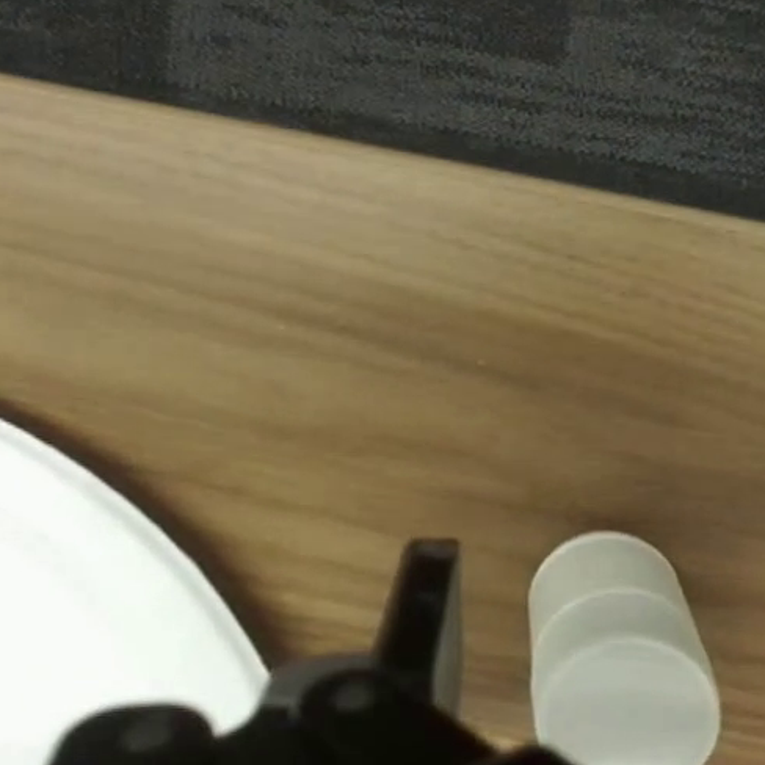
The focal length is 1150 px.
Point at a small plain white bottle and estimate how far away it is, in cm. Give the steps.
Location: (626, 682)
Edges: (529, 669), (711, 664)
Size in the image = sqrt((711 - 529)**2 + (669 - 664)**2) = 182 px
True size ~ 3.1 cm
Depth = focal length * true size / size in the image = 1150 * 3.1 / 182 = 19.6 cm
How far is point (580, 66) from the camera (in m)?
1.25
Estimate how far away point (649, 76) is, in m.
1.25
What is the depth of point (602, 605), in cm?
20.4
